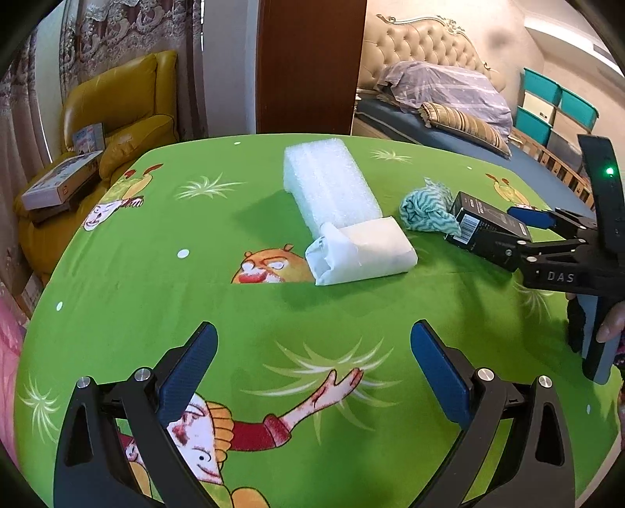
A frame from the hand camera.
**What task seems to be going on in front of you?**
Small items on a table seem to be getting picked up or sorted with hand-held grippers.

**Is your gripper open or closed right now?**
My gripper is open, with a wide gap between its two jaws.

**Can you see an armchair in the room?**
Yes, a mustard-yellow one.

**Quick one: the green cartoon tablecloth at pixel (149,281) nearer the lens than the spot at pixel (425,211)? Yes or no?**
Yes.

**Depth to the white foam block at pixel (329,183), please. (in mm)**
176

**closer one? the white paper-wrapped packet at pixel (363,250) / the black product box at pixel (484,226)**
white paper-wrapped packet

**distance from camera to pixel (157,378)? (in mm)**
64

